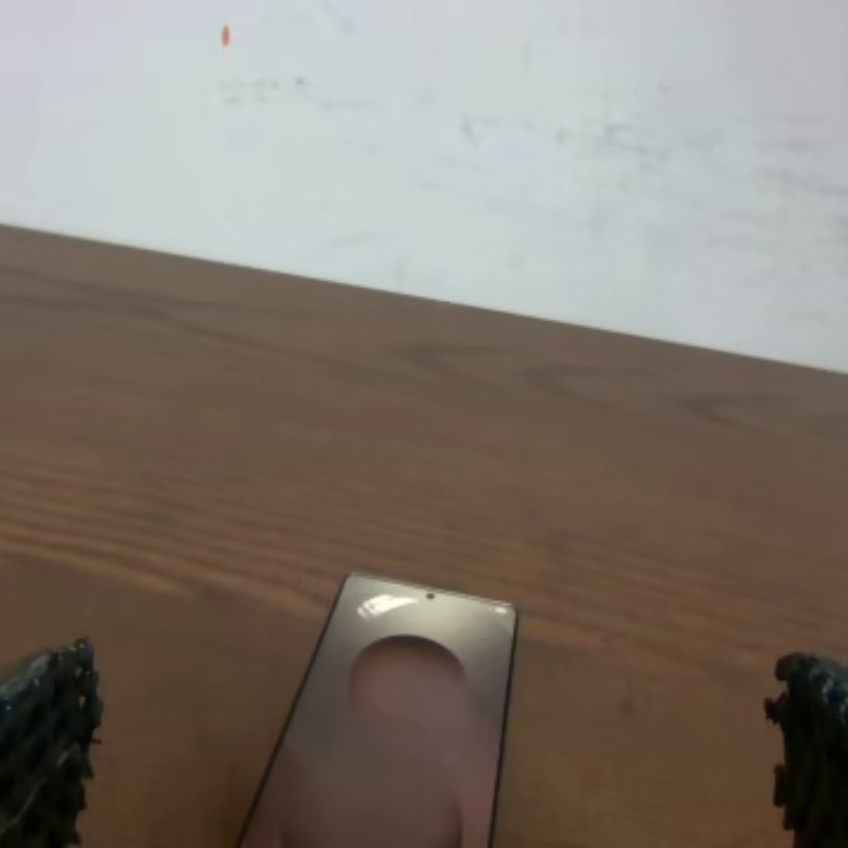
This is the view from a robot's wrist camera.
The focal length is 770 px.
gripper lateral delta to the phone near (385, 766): 24 millimetres left
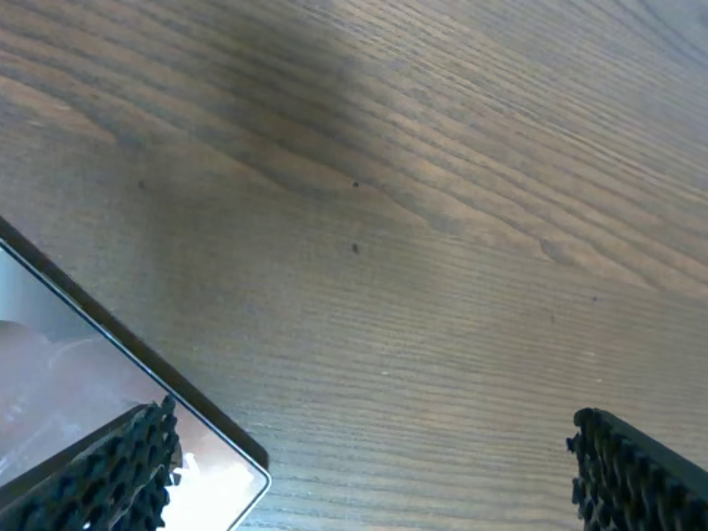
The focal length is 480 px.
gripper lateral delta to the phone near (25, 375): 140 millimetres left
